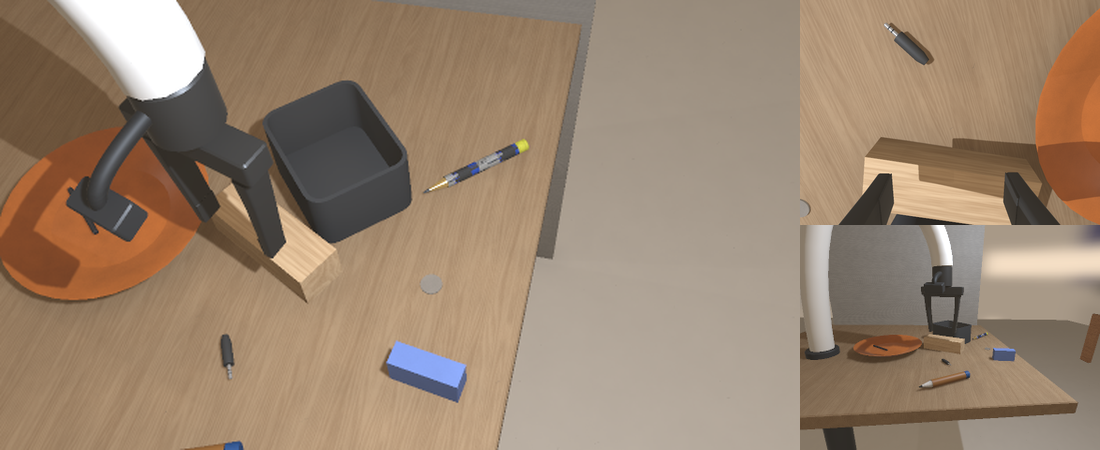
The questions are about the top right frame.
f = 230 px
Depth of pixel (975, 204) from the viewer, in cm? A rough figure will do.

It's about 19 cm away.

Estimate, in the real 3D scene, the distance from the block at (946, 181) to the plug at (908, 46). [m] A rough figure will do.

My estimate is 0.11 m.

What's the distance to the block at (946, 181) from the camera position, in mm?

About 184 mm from the camera.

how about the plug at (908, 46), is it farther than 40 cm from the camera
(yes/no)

No

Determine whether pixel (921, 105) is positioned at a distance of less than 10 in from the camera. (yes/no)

Yes

